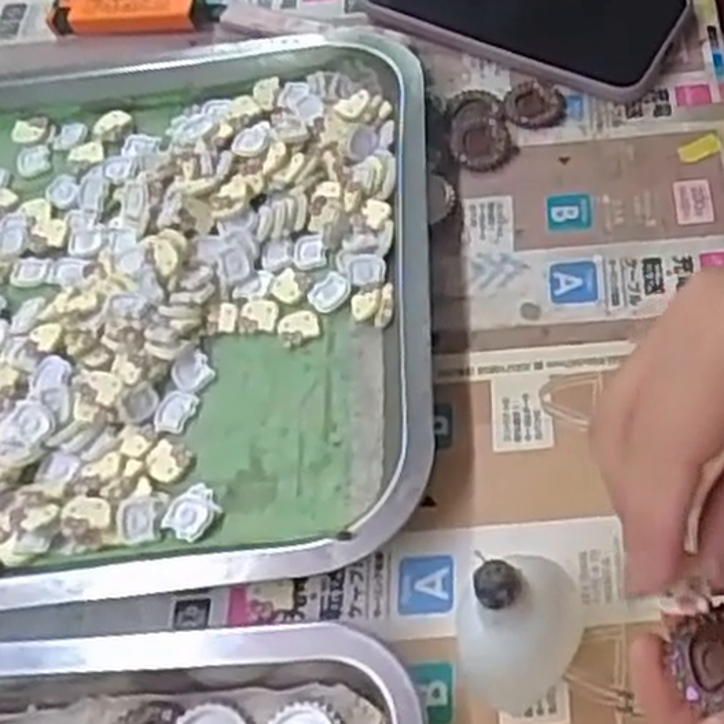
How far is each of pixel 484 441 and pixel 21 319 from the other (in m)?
0.21

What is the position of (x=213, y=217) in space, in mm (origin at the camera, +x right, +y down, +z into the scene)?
(-64, -65, 455)

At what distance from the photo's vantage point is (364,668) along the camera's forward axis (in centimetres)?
34.8

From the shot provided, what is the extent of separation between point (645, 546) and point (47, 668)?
0.21 m

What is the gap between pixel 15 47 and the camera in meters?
0.56

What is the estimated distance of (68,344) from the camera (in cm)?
43.9

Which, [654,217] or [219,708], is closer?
[219,708]

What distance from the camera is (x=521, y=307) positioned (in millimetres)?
414

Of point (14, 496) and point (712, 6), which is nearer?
point (14, 496)

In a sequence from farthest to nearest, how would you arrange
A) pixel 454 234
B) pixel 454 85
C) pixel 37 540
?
pixel 454 85 → pixel 454 234 → pixel 37 540

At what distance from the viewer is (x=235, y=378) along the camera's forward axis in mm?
428

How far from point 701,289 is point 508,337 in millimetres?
157

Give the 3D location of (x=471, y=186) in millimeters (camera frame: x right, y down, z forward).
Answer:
(49, -80, 447)

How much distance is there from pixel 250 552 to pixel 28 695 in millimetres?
87

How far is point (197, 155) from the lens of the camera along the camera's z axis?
18.74 inches

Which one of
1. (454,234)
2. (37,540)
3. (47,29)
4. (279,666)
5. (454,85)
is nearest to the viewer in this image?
(279,666)

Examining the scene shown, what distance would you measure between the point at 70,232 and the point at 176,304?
77 mm

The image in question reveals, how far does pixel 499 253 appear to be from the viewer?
0.43m

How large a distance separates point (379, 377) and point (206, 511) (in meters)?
0.08

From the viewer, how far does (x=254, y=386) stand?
16.64 inches

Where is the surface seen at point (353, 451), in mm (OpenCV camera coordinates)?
(-2, 33, 398)

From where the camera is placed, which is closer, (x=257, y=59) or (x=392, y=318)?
(x=392, y=318)

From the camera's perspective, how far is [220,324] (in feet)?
1.44
